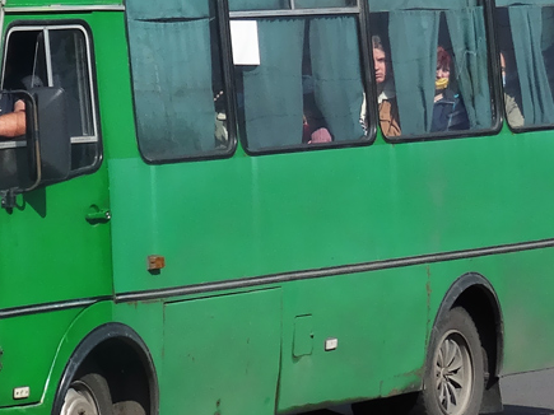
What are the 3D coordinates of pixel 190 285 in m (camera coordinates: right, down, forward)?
(-0.40, 0.36, 9.70)

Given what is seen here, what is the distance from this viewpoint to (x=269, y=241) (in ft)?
33.7

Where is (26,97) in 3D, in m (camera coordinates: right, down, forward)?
(-1.03, -0.45, 8.66)

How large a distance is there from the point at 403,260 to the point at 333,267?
67 centimetres

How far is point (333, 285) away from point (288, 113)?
2.99ft

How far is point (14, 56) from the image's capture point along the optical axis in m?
8.84

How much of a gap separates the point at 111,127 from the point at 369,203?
7.08ft

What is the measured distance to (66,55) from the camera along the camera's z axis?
9148 millimetres

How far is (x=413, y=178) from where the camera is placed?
11.4 meters

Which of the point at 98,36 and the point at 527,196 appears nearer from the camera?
the point at 98,36

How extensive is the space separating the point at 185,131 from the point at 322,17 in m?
1.42

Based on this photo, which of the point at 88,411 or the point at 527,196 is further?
the point at 527,196

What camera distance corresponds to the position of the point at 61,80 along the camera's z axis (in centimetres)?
912

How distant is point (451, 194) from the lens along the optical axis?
38.3ft

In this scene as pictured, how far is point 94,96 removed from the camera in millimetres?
9204

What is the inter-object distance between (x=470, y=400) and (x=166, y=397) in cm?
285

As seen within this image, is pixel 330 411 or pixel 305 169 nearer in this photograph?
pixel 305 169

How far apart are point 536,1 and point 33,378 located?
5075mm

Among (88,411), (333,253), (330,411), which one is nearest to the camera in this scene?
(88,411)

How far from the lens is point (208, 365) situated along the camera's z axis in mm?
9848

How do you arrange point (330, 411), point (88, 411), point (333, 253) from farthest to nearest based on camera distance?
point (330, 411)
point (333, 253)
point (88, 411)

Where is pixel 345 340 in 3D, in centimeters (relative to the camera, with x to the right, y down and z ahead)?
(35, 67, 1080)

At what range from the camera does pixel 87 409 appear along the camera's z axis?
29.9 ft
